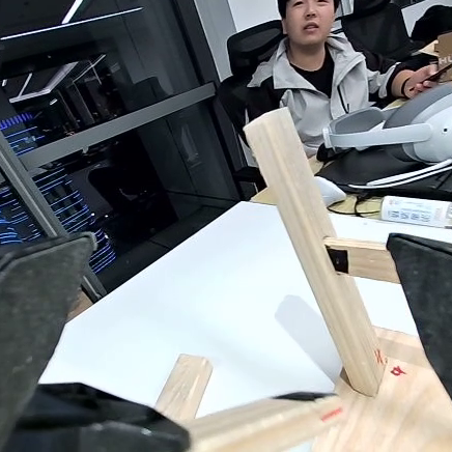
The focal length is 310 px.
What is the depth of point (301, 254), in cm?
22.1
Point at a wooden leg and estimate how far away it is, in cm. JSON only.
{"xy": [273, 136], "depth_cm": 20.1}
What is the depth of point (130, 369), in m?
0.371
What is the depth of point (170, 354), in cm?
37.3
